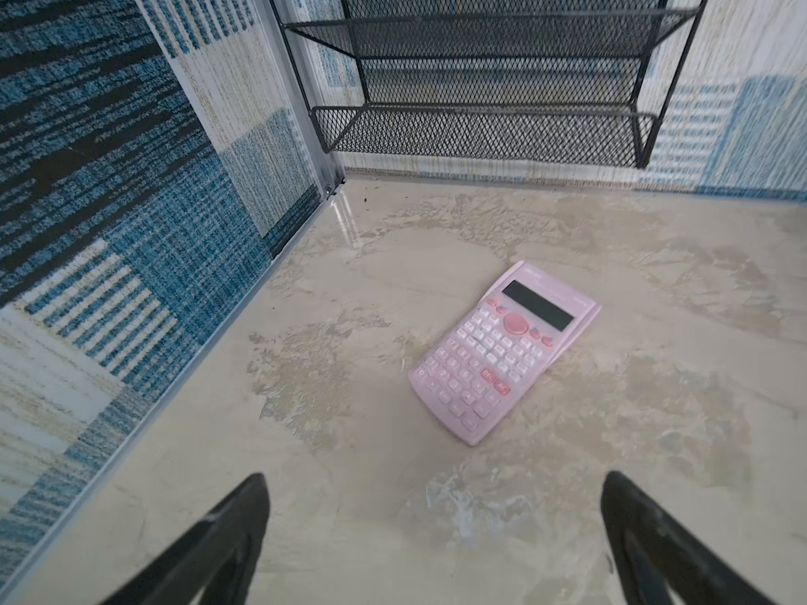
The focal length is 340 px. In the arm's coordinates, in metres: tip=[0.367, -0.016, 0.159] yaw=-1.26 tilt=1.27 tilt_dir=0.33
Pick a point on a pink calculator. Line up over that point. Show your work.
Pink calculator: at (502, 357)
Going straight down, the gripper lands at: (446, 570)
Gap right in the picture ≈ 0.045 m
Gap up in the picture ≈ 0.121 m
Picture right, in the arm's axes = (cos(yaw), sin(yaw)) = (cos(-1.26), sin(-1.26)) = (0.306, -0.952)
Picture up, in the arm's axes = (-sin(yaw), cos(yaw)) = (0.952, 0.306)
Move = gap right × picture right + gap up × picture up = 0.045 × (0.306, -0.952) + 0.121 × (0.952, 0.306) = (0.129, -0.006) m
New position = tip + move = (0.367, -0.016) + (0.129, -0.006) = (0.496, -0.022) m
Distance to move = √(0.129² + (-0.006)²) = 0.129 m
Already lined up (within 0.02 m)? 0.129 ≥ 0.02, so no
